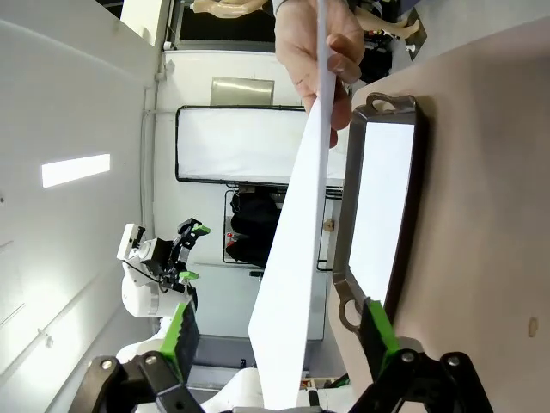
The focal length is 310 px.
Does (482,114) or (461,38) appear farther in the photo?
(461,38)

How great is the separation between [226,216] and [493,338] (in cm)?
419.9

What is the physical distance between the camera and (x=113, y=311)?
3.105 meters

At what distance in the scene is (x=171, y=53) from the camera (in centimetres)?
385.2

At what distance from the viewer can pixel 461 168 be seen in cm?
28.3

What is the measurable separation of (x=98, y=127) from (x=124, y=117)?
60.4cm

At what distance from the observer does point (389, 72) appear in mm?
2388

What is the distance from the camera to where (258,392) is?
69.9 centimetres

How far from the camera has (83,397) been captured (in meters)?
0.068

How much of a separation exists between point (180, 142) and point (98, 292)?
7.353ft

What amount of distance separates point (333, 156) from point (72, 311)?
3275 mm

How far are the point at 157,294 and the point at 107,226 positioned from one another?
2.800 metres

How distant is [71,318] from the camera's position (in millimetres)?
2233

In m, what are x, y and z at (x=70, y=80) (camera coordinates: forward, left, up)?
(1.987, 1.710, 1.129)

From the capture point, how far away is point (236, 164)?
401.9 centimetres

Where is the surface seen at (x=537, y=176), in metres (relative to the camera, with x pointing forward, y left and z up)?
(0.174, -0.202, 0.030)

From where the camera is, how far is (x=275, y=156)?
3960mm

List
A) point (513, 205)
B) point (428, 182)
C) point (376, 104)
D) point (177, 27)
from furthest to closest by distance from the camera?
point (177, 27), point (376, 104), point (428, 182), point (513, 205)

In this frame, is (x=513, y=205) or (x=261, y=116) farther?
(x=261, y=116)

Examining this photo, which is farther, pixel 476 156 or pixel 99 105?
pixel 99 105

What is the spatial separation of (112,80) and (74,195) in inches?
51.44

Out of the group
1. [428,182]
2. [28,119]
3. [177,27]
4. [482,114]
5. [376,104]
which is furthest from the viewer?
[177,27]

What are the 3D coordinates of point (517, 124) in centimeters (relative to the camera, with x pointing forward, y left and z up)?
(19.3, -20.3, 7.7)
